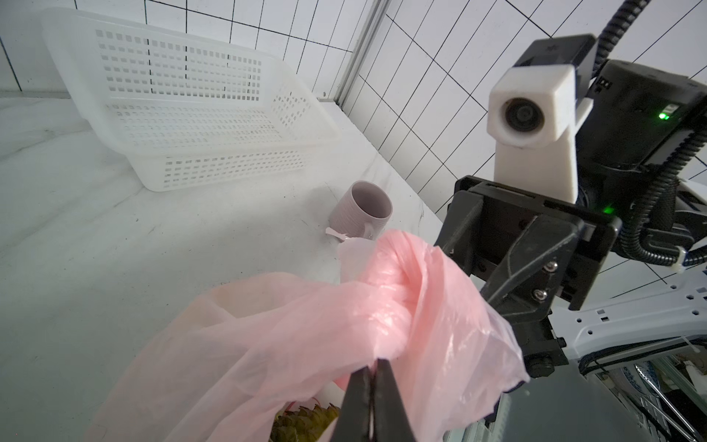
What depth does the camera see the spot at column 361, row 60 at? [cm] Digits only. 77.3
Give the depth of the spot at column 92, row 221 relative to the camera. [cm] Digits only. 29.6
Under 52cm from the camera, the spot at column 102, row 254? yep
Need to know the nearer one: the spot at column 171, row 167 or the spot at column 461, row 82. spot at column 171, row 167
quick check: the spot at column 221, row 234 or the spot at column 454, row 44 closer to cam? spot at column 221, row 234
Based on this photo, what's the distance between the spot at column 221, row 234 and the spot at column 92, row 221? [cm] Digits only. 13.6
